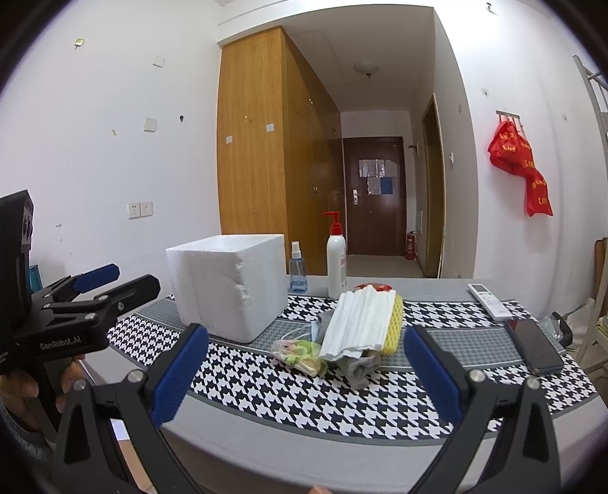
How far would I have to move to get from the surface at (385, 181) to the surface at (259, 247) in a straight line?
~12.3 feet
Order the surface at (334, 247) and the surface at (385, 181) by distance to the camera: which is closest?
the surface at (334, 247)
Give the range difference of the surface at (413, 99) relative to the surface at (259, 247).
~7.6 feet
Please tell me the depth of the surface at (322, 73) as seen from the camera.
~7.5 feet
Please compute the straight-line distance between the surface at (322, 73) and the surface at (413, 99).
~4.8 feet
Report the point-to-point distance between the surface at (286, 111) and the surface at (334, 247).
~4.8 feet
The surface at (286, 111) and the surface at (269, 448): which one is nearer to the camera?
the surface at (269, 448)
